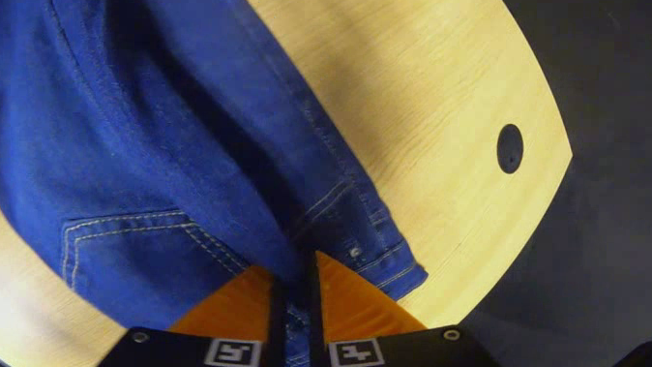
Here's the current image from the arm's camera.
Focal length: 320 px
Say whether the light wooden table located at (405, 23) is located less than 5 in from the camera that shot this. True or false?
false

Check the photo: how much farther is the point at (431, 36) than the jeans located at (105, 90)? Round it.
about 5 in

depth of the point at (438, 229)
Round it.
about 10 in

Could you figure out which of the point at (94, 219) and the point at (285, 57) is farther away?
the point at (285, 57)

